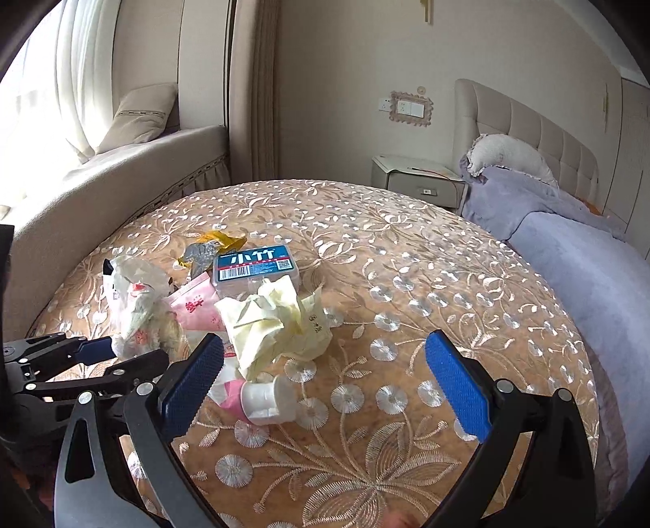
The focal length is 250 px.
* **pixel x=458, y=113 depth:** 1.14 m
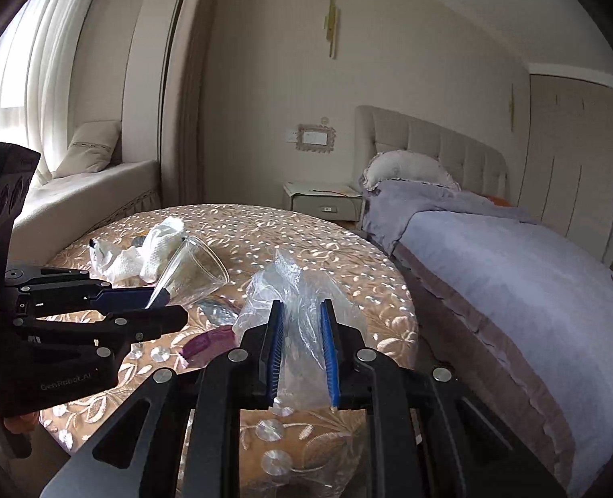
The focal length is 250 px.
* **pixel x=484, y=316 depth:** 0.65 m
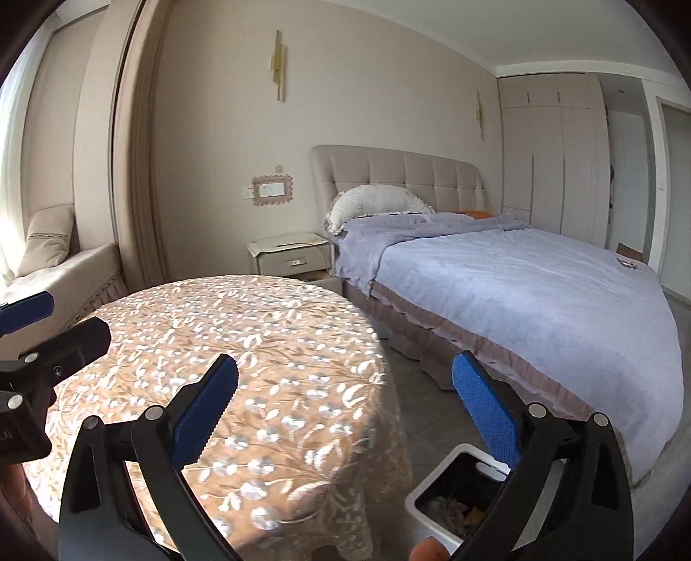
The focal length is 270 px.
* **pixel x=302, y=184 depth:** 1.74 m
